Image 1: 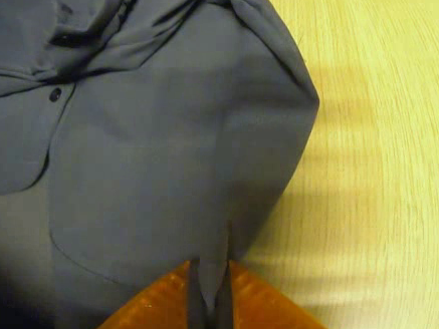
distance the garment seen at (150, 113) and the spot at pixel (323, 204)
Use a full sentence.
As the crow flies, the garment seen at (150, 113) to the spot at pixel (323, 204) is 12cm.

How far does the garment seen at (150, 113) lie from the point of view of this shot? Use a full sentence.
Seen from the camera, the garment seen at (150, 113) lies at a depth of 20cm.

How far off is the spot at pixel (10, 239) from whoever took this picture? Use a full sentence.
Relative to the camera, the spot at pixel (10, 239) sits at a depth of 17cm.

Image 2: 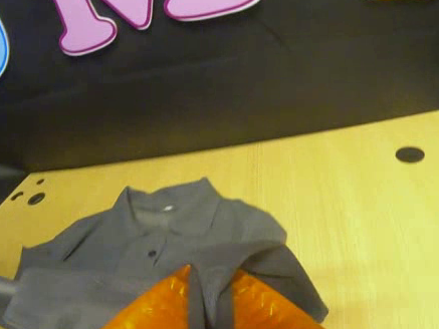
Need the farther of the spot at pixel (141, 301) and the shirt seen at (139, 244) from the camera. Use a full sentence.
Depth comparison of the spot at pixel (141, 301) and the shirt seen at (139, 244): the farther is the shirt seen at (139, 244).

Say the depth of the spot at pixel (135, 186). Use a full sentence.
From the lens, the spot at pixel (135, 186) is about 65cm away.

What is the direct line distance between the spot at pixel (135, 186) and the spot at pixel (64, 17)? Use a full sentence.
In the real scene, the spot at pixel (135, 186) and the spot at pixel (64, 17) are separated by 40cm, point to point.

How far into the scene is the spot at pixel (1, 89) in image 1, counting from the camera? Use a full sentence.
The scene depth at the spot at pixel (1, 89) in image 1 is 23cm.

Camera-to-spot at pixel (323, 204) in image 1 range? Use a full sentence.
The distance from the camera to the spot at pixel (323, 204) in image 1 is 18cm.

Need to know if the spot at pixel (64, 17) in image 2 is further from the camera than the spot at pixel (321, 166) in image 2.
nope

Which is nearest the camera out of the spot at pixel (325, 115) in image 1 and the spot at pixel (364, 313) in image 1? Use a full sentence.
Looking at the spot at pixel (325, 115) in image 1 and the spot at pixel (364, 313) in image 1, what sits nearer the lens is the spot at pixel (364, 313) in image 1.

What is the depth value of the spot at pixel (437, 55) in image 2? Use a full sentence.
Measured from the camera, the spot at pixel (437, 55) in image 2 is 47cm away.

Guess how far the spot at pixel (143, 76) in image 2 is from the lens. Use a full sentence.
Seen from the camera, the spot at pixel (143, 76) in image 2 lies at a depth of 54cm.

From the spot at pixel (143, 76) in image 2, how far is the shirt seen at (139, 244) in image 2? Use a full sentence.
The estimated distance from the shirt seen at (139, 244) in image 2 to the spot at pixel (143, 76) in image 2 is 33cm.

